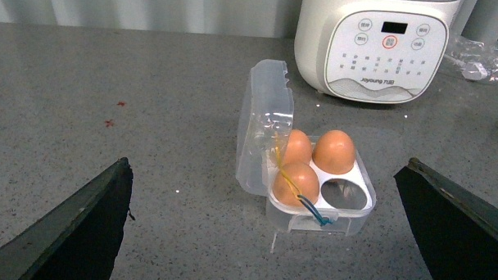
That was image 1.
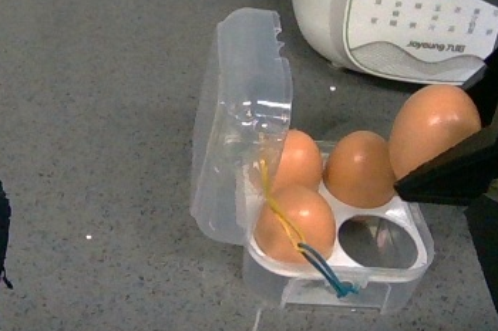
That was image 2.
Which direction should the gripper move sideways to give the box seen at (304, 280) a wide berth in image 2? Left.
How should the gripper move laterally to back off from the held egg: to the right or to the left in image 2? Left.
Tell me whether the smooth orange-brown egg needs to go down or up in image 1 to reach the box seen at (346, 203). Down.
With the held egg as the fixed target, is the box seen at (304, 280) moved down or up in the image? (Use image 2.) Up.
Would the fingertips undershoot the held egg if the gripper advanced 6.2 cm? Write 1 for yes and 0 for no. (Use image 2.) 1
